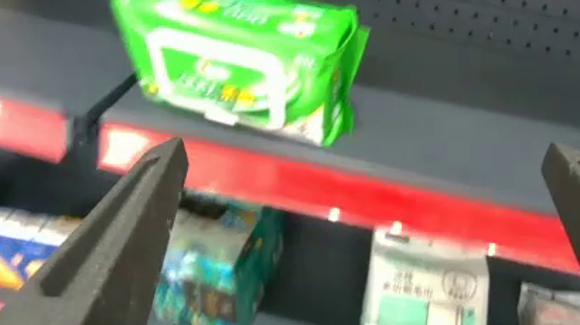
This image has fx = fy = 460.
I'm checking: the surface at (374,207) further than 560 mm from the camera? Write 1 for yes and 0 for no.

0

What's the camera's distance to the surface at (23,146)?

around 417 mm

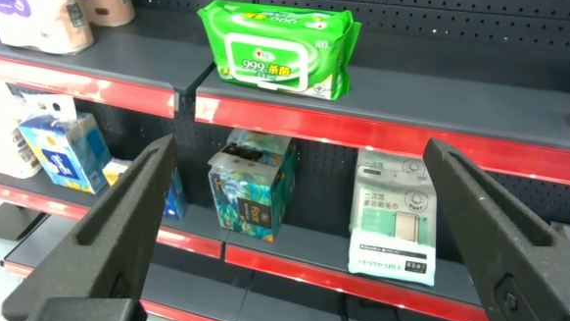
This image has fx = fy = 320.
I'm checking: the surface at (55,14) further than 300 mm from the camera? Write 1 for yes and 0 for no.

1

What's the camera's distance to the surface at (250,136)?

around 686 mm

